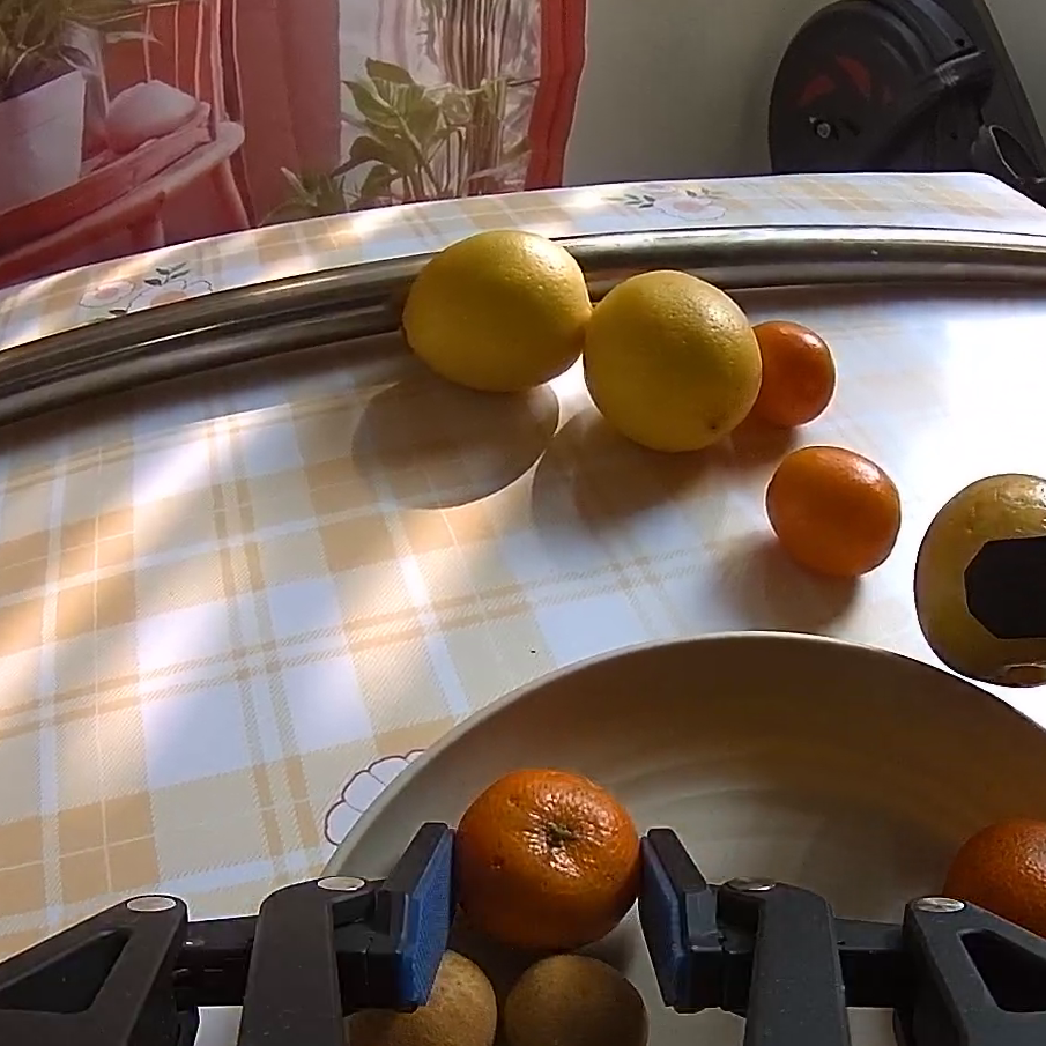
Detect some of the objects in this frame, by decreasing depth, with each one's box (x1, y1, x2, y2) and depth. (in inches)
- brown round fruit: [750, 320, 837, 428], 10.4 in
- brown round fruit: [765, 446, 902, 578], 8.8 in
- brown round fruit: [454, 770, 639, 951], 5.4 in

